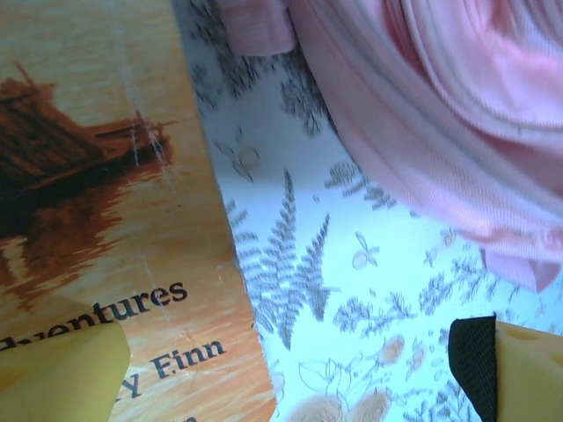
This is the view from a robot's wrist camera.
larger camera distance point x=515, y=336 or point x=494, y=31 - Point x=494, y=31.
the paperback book located at x=98, y=202 depth from viewpoint - 78 mm.
which nearer point x=97, y=134 vs point x=339, y=218 - Point x=97, y=134.
farthest of point x=41, y=44 and point x=237, y=95 - Point x=237, y=95.
depth at point x=407, y=256 - 174 mm.
point x=97, y=134 ↔ the paperback book located at x=98, y=202 distance - 15 mm.
